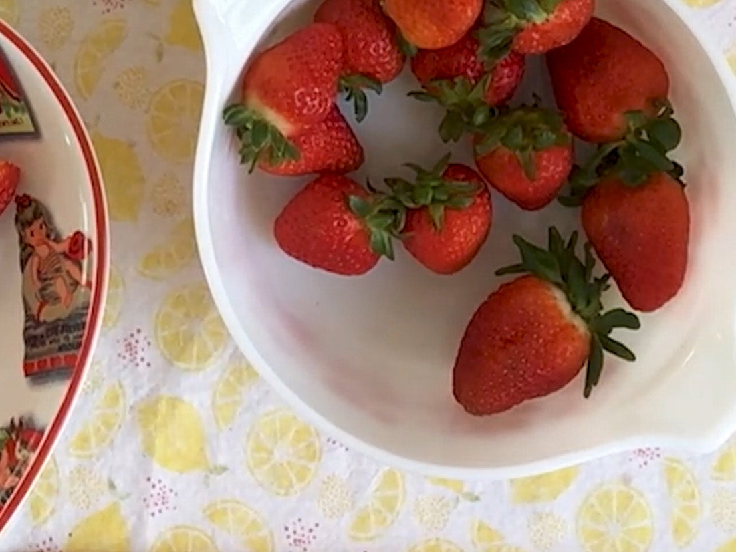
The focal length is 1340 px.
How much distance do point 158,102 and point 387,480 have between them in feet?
0.79

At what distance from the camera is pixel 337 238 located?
2.14 feet

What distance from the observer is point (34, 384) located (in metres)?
0.68

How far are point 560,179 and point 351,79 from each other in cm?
11

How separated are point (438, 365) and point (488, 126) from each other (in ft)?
0.44

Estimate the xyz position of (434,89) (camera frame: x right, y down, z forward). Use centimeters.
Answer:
(3, -9, 66)

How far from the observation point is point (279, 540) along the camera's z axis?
0.73m

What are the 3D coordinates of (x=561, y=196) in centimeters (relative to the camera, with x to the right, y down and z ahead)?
(10, -4, 69)

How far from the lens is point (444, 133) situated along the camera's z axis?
2.20ft

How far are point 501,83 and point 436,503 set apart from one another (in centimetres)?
23

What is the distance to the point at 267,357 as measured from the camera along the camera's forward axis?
661mm

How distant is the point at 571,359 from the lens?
646mm

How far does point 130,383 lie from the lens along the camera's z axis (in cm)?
72

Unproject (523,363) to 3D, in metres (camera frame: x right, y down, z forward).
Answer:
(0.07, 0.04, 0.64)

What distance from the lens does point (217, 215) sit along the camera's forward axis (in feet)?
2.19

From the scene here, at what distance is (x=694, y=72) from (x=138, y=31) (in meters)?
0.29

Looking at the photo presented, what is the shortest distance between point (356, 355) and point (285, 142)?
13cm

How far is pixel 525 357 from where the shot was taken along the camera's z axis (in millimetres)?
641
